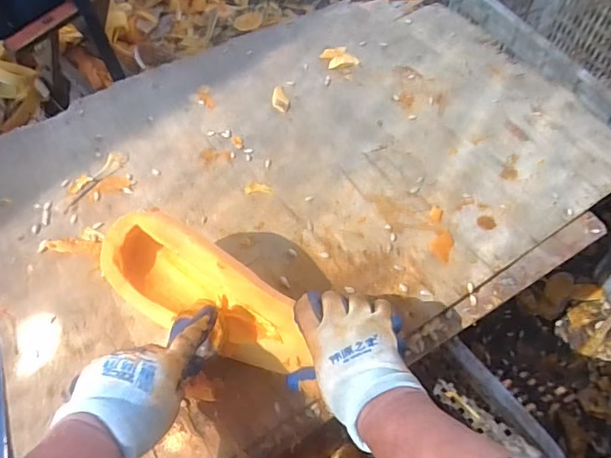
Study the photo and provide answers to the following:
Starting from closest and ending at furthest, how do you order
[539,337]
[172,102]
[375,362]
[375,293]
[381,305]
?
1. [375,362]
2. [381,305]
3. [375,293]
4. [172,102]
5. [539,337]

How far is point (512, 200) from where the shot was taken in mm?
630

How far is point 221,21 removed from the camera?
4.606 ft

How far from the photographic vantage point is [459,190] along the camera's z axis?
63.6 centimetres

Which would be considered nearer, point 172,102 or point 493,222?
point 493,222

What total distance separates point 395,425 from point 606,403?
60.8 cm

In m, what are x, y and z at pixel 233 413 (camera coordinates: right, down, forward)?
(-0.076, 0.196, 0.486)

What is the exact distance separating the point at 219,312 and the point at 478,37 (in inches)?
26.88

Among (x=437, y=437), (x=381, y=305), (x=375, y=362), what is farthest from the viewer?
(x=381, y=305)

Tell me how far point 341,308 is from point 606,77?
3.728 feet

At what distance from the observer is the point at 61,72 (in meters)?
1.11

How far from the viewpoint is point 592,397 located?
77.5 cm

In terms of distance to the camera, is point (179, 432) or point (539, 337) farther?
point (539, 337)

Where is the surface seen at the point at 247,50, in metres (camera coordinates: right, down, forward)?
(-0.109, -0.332, 0.853)

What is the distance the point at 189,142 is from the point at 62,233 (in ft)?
0.73

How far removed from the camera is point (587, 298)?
0.87m

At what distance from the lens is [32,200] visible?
0.65 metres

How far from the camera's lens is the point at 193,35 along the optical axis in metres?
1.38

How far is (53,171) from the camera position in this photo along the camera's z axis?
2.242 feet

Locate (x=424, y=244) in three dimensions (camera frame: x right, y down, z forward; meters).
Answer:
(0.152, 0.020, 0.593)

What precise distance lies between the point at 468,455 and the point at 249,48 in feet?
2.52

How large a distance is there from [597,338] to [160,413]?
789mm

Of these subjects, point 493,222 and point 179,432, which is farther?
point 493,222
